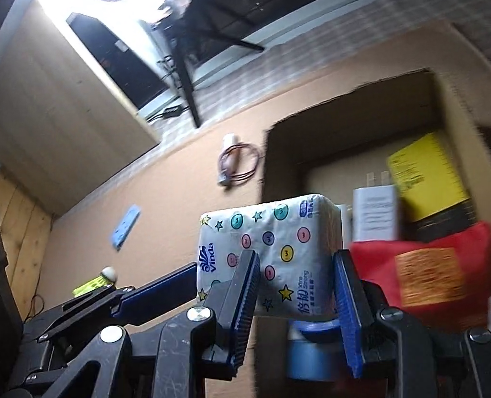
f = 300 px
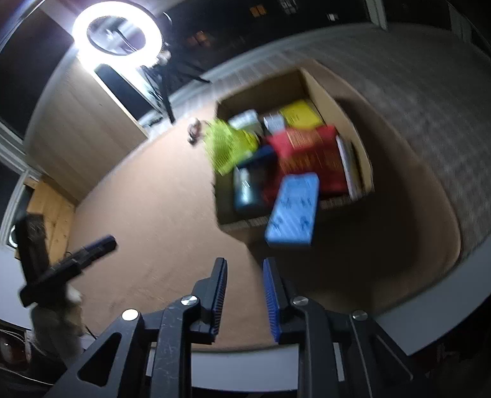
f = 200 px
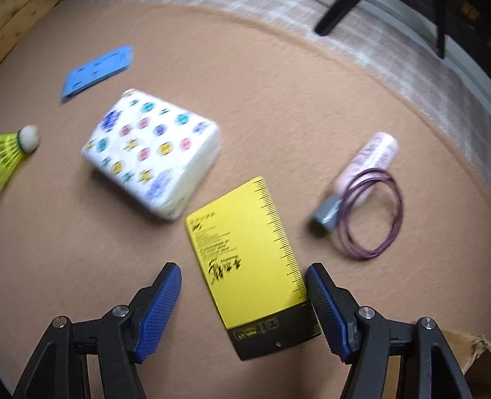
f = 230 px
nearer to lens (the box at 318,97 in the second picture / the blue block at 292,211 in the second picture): the blue block
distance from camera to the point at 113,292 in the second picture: 32.9 cm
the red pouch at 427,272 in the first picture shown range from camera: 14.3 cm
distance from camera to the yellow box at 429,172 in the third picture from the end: 21.1 cm
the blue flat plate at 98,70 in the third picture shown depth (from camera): 15.5 cm
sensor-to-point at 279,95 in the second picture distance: 32.0 cm
